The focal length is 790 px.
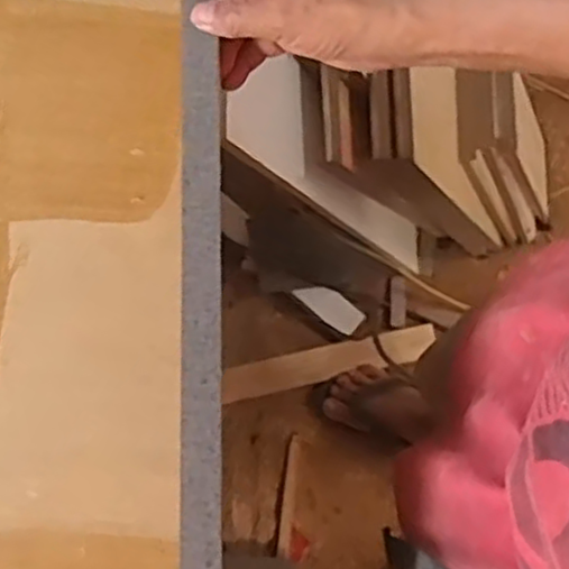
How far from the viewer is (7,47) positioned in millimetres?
452

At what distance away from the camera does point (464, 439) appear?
535mm

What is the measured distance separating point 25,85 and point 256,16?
0.142 m

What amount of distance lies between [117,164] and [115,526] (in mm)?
201

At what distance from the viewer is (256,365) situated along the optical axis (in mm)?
1225

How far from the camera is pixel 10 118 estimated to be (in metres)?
0.452

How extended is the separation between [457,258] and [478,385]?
0.708m

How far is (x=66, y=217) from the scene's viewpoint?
0.445 meters

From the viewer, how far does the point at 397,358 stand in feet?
4.042

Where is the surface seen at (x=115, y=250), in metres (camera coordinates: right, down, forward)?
(-0.097, -0.019, 0.444)

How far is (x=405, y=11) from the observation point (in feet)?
1.375

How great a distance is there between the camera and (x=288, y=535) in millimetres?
1200

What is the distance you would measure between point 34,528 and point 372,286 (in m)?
0.908

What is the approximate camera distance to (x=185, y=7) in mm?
462

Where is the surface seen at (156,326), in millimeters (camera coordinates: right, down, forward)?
(-72, 23, 441)

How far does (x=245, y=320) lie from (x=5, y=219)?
0.808 metres

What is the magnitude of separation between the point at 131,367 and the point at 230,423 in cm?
78.1

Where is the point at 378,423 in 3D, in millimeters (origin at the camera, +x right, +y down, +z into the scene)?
(138, 206, 1207)
